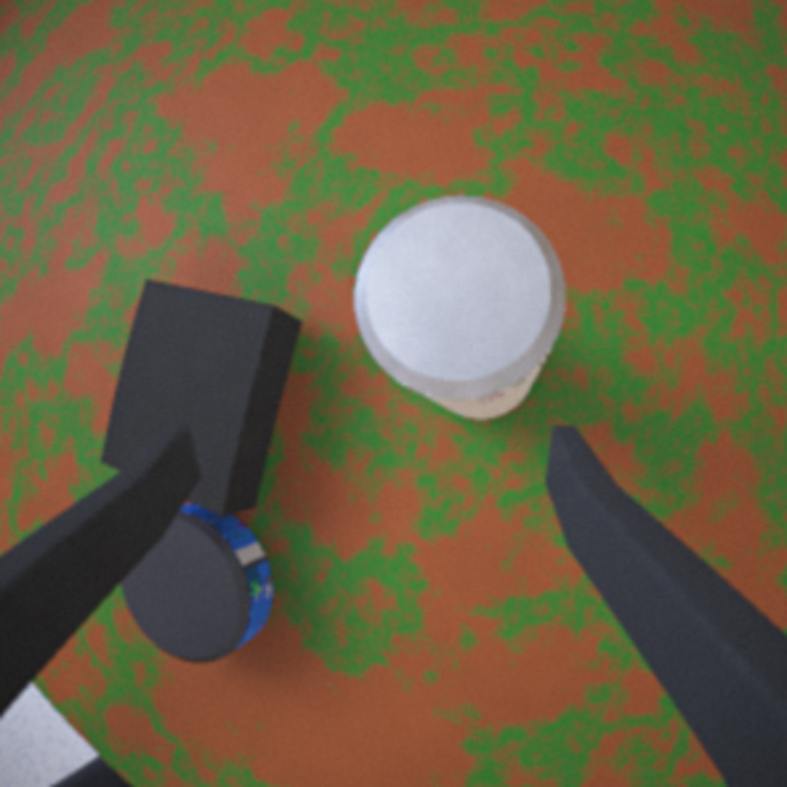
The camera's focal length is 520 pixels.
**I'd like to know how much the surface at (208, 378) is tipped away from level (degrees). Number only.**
0

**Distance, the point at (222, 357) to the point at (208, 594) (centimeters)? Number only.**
12

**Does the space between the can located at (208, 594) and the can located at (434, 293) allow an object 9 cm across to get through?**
yes

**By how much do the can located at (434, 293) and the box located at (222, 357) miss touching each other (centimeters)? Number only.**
7

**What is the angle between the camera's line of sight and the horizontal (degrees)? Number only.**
77

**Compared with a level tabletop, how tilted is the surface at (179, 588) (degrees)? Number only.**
0

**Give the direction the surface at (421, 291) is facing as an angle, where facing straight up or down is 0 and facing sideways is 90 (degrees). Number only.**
0

